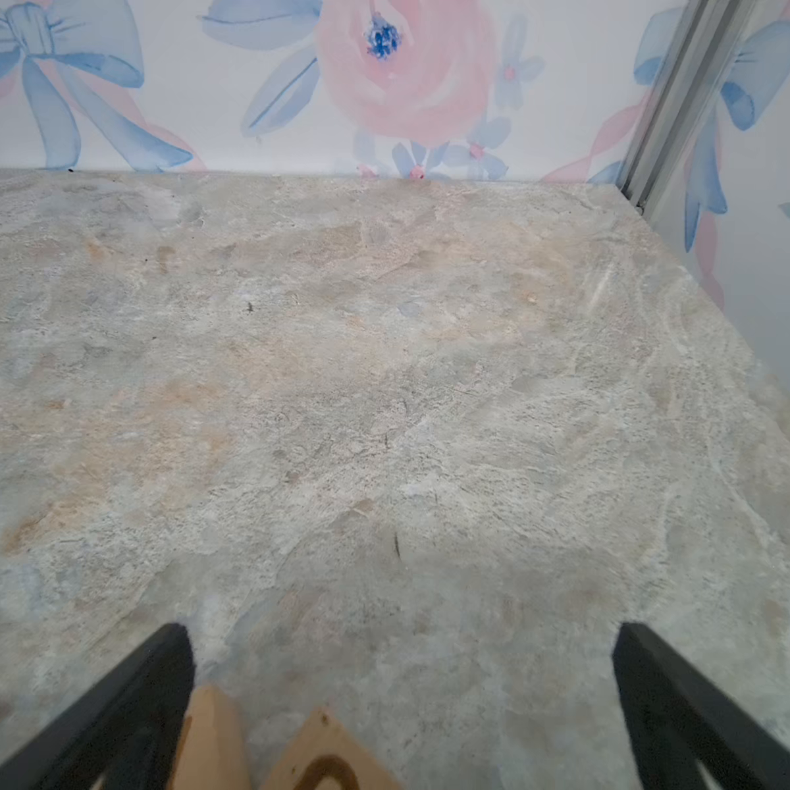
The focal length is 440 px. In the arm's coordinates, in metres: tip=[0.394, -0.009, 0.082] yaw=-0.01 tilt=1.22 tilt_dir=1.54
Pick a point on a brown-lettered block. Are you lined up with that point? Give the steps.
Brown-lettered block: pixel (327, 761)
Where the gripper would land if lowered straight down: (397, 715)
Offset right in the image ≈ -0.019 m
Offset up in the image ≈ -0.015 m
Image right, in the arm's axes = (cos(yaw), sin(yaw)) = (cos(-0.01), sin(-0.01)) = (1.000, -0.010)
Image up, in the arm's axes = (-sin(yaw), cos(yaw)) = (0.010, 1.000)
Move = offset right × image right + offset up × image up = -0.019 × (1.000, -0.010) + (-0.015) × (0.010, 1.000) = (-0.019, -0.015) m
Goal = tip + move = (0.394, -0.009) + (-0.019, -0.015) = (0.375, -0.024) m
Distance to move = √((-0.019)² + (-0.015)²) = 0.024 m
Lined up (within 0.02 m)? 0.024 ≥ 0.02, so no
